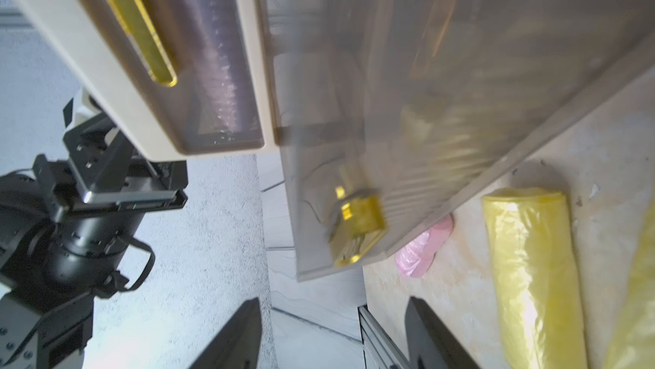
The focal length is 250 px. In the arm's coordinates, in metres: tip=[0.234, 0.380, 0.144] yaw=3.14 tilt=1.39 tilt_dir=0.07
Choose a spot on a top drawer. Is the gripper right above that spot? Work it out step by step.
Top drawer: at (137, 29)
Spot straight below the gripper: (611, 254)
Gap right in the image ≈ -0.095 m
Gap up in the image ≈ 0.081 m
Image right, in the arm's axes = (cos(yaw), sin(yaw)) = (cos(3.14), sin(3.14)) = (-1.000, 0.002)
Image up, in the arm's axes = (-sin(yaw), cos(yaw)) = (-0.002, -1.000)
Move = gap right * image right + gap up * image up = -0.095 * (-1.000, 0.002) + 0.081 * (-0.002, -1.000) = (0.095, -0.081) m
New position = tip + move = (0.234, 0.380) + (0.095, -0.081) = (0.329, 0.299) m
Distance to move = sqrt(0.095^2 + (-0.081)^2) = 0.125 m
Lined up (within 0.02 m)? 0.125 >= 0.02, so no
